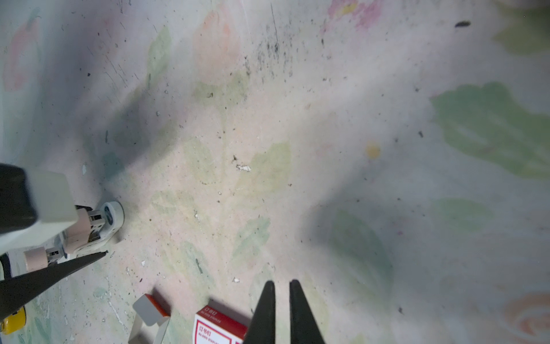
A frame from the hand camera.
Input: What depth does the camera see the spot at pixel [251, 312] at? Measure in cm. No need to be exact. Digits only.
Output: 14
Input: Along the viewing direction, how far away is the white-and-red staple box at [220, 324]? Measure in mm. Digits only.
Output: 140
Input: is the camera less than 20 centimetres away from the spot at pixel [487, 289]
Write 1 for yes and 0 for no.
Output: 1
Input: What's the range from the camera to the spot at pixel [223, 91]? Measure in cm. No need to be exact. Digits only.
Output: 14
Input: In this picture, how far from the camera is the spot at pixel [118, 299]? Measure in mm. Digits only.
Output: 217
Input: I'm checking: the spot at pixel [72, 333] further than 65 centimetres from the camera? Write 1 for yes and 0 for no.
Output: 0
